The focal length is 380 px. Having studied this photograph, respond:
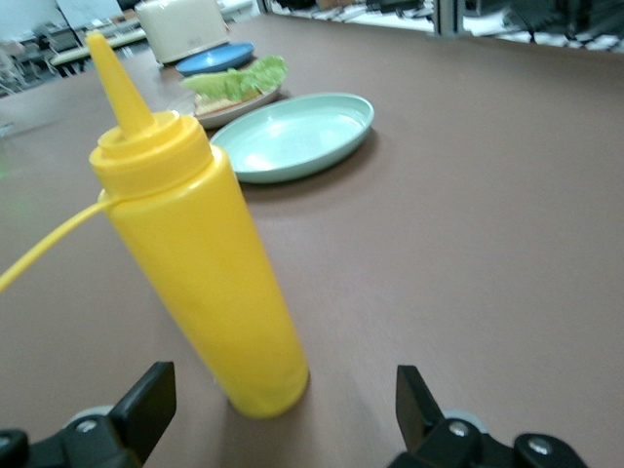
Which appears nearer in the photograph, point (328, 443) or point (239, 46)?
point (328, 443)

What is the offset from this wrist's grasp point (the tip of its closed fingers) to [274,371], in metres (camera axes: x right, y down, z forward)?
(-0.007, 0.003, 0.009)

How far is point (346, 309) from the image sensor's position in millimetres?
238

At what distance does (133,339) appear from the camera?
0.263m

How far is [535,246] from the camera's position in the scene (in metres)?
0.242

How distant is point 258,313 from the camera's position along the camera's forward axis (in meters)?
0.153

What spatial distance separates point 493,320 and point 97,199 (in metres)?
0.466

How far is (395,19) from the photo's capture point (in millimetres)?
892

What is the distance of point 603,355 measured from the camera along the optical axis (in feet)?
0.588

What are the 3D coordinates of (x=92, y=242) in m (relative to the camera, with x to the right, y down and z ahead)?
(-0.230, 0.007, 0.388)

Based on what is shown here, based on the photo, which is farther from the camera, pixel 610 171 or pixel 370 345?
pixel 610 171

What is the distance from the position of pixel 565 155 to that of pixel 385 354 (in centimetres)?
24.0

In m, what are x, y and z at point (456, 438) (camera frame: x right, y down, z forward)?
(0.038, 0.054, 0.100)

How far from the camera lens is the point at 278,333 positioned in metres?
0.165

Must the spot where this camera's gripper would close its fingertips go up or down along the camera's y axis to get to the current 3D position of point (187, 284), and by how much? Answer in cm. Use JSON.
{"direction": "up", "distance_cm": 4.3}

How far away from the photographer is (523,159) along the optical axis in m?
0.321

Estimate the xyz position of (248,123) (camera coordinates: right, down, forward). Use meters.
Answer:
(-0.087, -0.148, 0.498)

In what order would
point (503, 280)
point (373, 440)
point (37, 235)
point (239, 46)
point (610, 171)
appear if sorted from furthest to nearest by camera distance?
point (239, 46)
point (37, 235)
point (610, 171)
point (503, 280)
point (373, 440)

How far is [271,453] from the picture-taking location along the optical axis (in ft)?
0.590

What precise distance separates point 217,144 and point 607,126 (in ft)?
1.302

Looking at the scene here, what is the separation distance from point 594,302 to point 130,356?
0.926 ft

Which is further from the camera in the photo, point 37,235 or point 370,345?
point 37,235

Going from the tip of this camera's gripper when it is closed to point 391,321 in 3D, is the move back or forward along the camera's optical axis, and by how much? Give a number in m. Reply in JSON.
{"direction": "forward", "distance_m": 0.060}

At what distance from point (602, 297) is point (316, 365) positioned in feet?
0.525

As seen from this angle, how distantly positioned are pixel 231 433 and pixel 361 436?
67 mm

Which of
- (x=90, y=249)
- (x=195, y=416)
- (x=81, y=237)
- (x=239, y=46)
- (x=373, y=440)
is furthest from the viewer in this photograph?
(x=239, y=46)

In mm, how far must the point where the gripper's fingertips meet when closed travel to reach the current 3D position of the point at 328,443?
45
